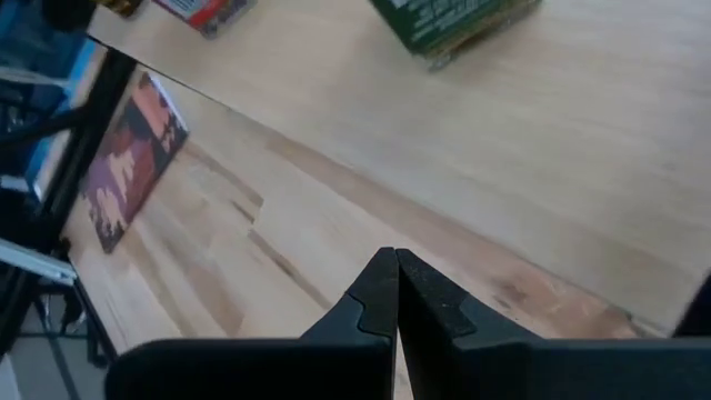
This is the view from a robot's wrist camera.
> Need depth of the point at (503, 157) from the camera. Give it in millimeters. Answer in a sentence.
Looking through the camera, the point at (503, 157) is about 245 mm away.
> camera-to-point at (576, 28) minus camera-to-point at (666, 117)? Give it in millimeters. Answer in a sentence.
The point at (576, 28) sits deeper in the scene than the point at (666, 117), by 34 mm.
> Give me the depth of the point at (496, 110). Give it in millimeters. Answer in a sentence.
The camera sees the point at (496, 110) at a depth of 254 mm.
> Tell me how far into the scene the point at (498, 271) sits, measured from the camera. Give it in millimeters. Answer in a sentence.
The distance between the lens and the point at (498, 271) is 234 mm.
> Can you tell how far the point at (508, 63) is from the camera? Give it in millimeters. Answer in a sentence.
The estimated depth of the point at (508, 63) from the camera is 256 mm.
